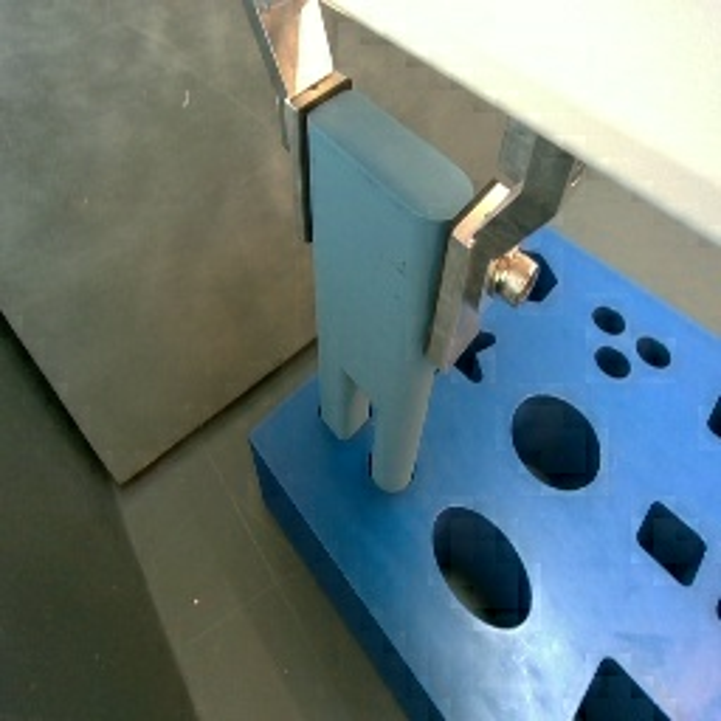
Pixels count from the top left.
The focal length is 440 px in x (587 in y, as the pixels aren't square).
What is the depth value of the spot at (237, 440), in centimetres? Digits only.
29.4
Quick check: how far is the spot at (237, 440) from the spot at (623, 328), in centimetres? Digits only.
25.4
I need to know which is nearer the camera, the spot at (283, 150) or the spot at (54, 88).
spot at (54, 88)
Would the spot at (156, 440) be more than 50 cm from the camera in this shot? Return a boolean.
false
What is the depth value of the spot at (623, 328), in centimetres? Digits only.
27.5
how far away is the spot at (697, 525) from the camera in this shot
I need it in centimetres. Digits only.
20.7
What depth would a depth sensor at the camera report for the spot at (52, 401), in centimetres? Digits only.
26.1
